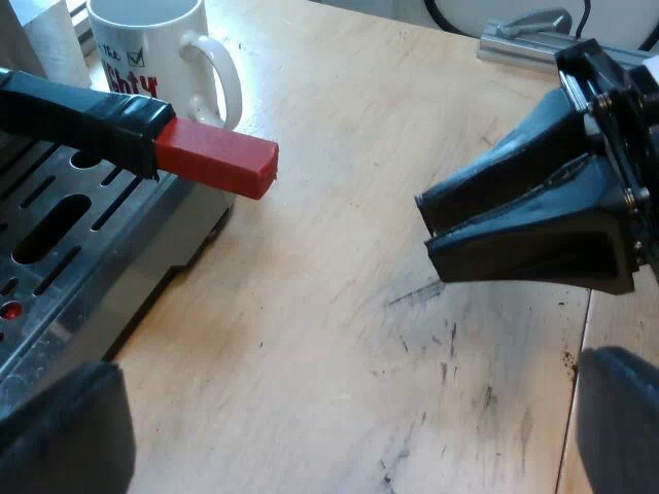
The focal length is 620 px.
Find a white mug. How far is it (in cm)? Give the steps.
Position in the image: (154, 51)
Endpoints: (102, 64), (234, 64)
Apparent size = 234 - 102 = 132 px
True size ≈ 10.0 cm
Depth = focal length · true size / apparent size = 620 · 10.0 / 132 = 47.0 cm
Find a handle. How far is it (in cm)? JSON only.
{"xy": [72, 113], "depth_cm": 25.1}
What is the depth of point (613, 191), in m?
0.207
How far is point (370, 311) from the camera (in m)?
0.389
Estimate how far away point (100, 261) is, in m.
0.334
